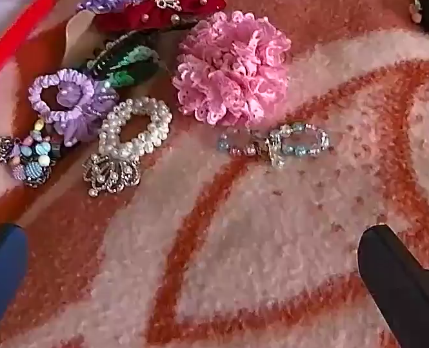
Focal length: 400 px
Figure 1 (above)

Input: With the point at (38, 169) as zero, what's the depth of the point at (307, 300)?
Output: -9.7 cm
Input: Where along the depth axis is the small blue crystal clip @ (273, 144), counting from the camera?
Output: 25.5 cm
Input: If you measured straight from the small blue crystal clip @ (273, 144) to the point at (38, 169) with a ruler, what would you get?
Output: 17.9 cm
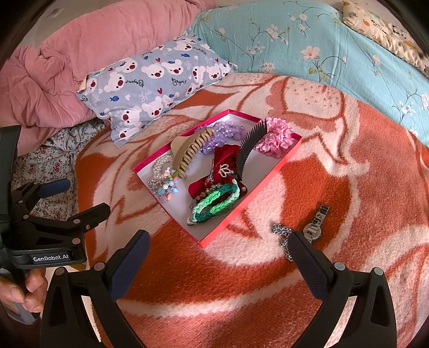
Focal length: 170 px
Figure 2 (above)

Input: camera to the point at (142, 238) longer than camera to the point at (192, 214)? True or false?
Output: false
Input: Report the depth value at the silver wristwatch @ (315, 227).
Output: 21.4 cm
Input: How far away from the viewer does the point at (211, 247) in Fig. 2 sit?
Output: 21.7 cm
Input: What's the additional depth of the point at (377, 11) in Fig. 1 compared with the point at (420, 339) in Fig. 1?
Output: 24.9 cm
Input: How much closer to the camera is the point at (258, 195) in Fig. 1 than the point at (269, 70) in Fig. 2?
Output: 24.7 cm
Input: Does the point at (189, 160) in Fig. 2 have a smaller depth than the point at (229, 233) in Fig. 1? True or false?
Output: false
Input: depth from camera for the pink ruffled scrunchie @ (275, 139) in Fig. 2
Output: 29.3 cm
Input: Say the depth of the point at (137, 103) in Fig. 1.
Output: 29.8 cm
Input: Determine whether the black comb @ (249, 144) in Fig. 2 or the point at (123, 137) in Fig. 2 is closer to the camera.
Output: the black comb @ (249, 144) in Fig. 2
